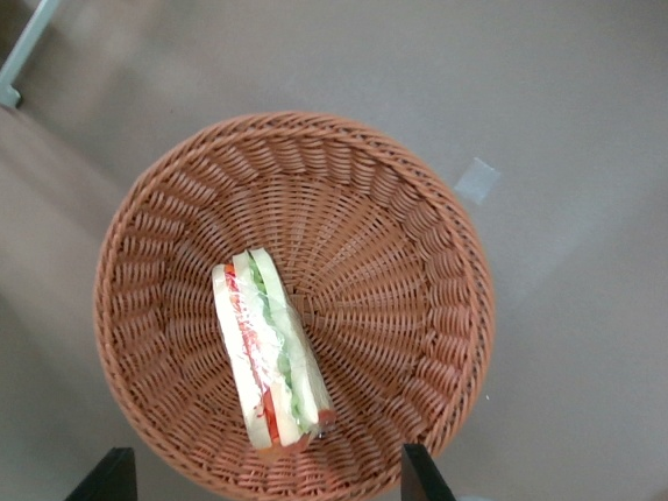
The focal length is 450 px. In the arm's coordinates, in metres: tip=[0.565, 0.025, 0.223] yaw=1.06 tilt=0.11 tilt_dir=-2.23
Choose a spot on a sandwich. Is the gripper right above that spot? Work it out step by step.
Sandwich: pixel (268, 348)
Going straight down, the gripper lands at: (303, 331)
Error right in the image ≈ -0.022 m
Error up in the image ≈ -0.008 m
Image right, in the arm's axes = (cos(yaw), sin(yaw)) = (cos(1.06), sin(1.06)) = (0.489, 0.872)
Image up, in the arm's axes = (-sin(yaw), cos(yaw)) = (-0.872, 0.489)
Move = error right × image right + error up × image up = -0.022 × (0.489, 0.872) + (-0.008) × (-0.872, 0.489) = (-0.004, -0.023) m
Target = tip + move = (0.565, 0.025) + (-0.004, -0.023) = (0.561, 0.002) m
Distance to move = √((-0.004)² + (-0.023)²) = 0.023 m
Lined up (within 0.02 m)? 0.023 ≥ 0.02, so no
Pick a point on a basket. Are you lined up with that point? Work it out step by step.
Basket: pixel (156, 233)
Going straight down, the gripper lands at: (303, 331)
Error right in the image ≈ -0.119 m
Error up in the image ≈ 0.065 m
Image right, in the arm's axes = (cos(yaw), sin(yaw)) = (cos(1.06), sin(1.06)) = (0.489, 0.872)
Image up, in the arm's axes = (-sin(yaw), cos(yaw)) = (-0.872, 0.489)
Move = error right × image right + error up × image up = -0.119 × (0.489, 0.872) + 0.065 × (-0.872, 0.489) = (-0.115, -0.072) m
Target = tip + move = (0.565, 0.025) + (-0.115, -0.072) = (0.450, -0.047) m
Distance to move = √((-0.115)² + (-0.072)²) = 0.136 m
Lined up (within 0.02 m)? 0.136 ≥ 0.02, so no
